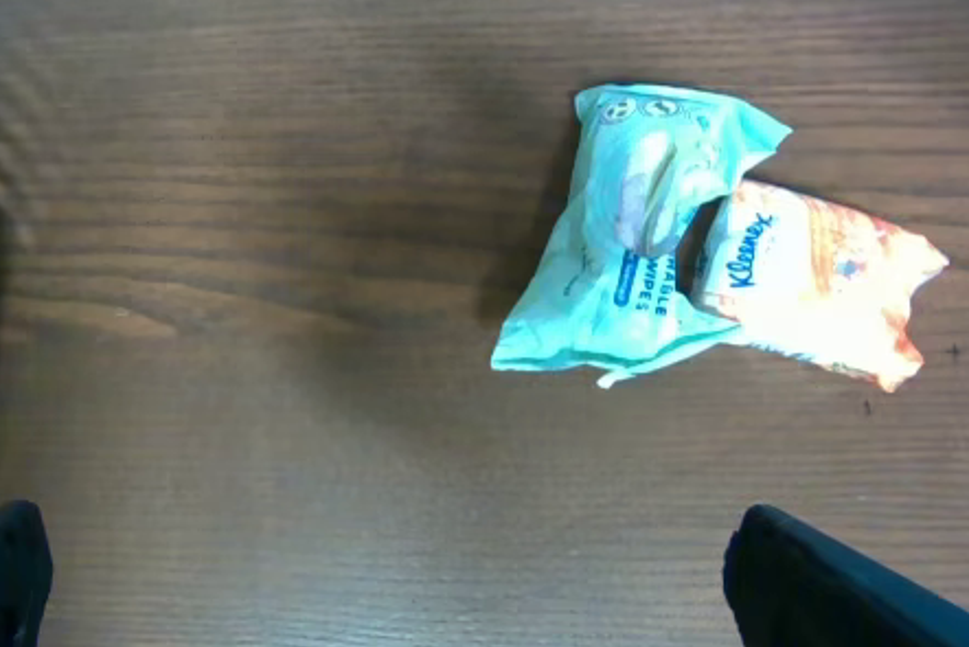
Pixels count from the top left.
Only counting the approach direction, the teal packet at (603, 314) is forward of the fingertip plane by 13 cm.
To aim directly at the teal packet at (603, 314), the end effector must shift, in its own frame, down.
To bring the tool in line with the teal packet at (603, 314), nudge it right.
